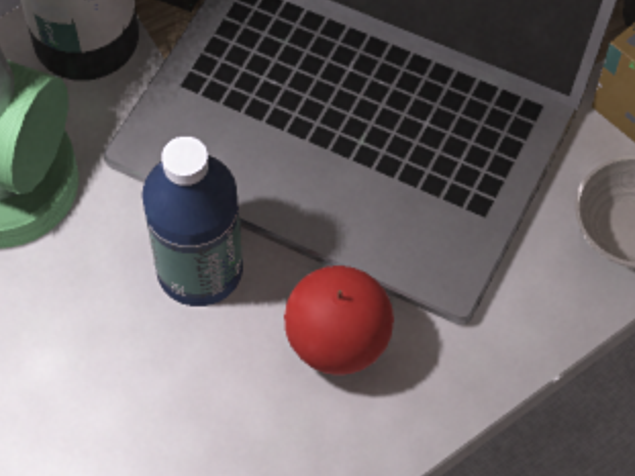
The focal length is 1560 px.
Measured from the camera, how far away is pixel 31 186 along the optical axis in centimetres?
112.6

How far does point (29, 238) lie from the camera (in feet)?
3.850

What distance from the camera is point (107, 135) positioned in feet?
4.029

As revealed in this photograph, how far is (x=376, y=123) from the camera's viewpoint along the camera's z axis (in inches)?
47.97

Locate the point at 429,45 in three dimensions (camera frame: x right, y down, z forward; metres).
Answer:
(0.089, -0.153, 1.251)

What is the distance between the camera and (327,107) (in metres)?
1.227

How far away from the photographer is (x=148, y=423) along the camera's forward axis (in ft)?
3.654

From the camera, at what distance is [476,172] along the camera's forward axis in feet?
3.931

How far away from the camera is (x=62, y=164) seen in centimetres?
117.5

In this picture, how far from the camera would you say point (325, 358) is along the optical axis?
1.086 metres
